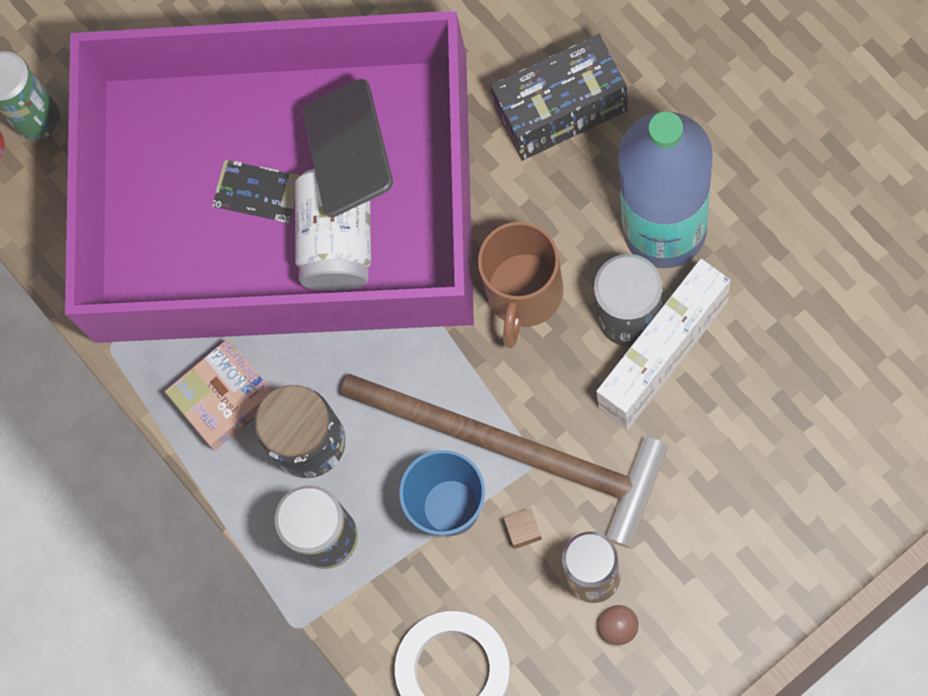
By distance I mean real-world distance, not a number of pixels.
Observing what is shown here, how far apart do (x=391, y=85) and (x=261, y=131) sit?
14.7cm

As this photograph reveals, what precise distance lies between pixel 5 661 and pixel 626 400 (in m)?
1.172

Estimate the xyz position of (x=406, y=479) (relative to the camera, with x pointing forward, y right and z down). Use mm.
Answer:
(2120, -57, 129)

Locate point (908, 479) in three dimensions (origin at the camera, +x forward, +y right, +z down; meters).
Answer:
(2.166, 0.445, 0.132)

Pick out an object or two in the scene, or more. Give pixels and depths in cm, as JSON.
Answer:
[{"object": "phone", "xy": [347, 148], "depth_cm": 220.2}, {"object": "box", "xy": [220, 394], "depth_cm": 221.7}]

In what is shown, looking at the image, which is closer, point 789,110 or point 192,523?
point 789,110

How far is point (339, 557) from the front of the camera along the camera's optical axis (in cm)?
215.5

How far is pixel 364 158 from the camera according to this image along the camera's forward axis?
2183 mm

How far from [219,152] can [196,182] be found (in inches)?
1.61

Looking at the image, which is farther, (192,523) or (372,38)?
(192,523)

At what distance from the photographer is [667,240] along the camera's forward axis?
2140 millimetres

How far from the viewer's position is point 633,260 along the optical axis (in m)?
2.118

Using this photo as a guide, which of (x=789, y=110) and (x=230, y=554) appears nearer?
(x=789, y=110)

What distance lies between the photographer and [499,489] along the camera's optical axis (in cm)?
219.9

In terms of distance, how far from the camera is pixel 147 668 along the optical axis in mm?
2896

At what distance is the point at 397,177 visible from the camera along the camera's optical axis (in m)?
2.286

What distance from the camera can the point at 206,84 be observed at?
233.0 cm

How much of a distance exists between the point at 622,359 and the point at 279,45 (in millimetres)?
494
